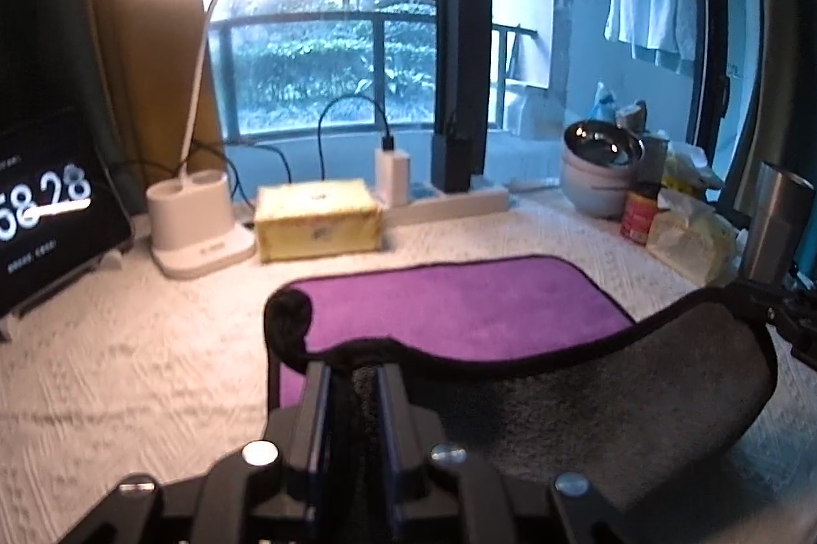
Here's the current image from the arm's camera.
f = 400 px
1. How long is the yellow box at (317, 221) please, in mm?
121 mm
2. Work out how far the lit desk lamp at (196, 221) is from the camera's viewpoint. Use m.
0.38 m
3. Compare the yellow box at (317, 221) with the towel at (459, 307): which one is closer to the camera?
The towel
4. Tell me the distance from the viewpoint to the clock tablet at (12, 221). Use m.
0.29 m
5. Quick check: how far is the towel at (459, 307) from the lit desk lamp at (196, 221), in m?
0.26 m
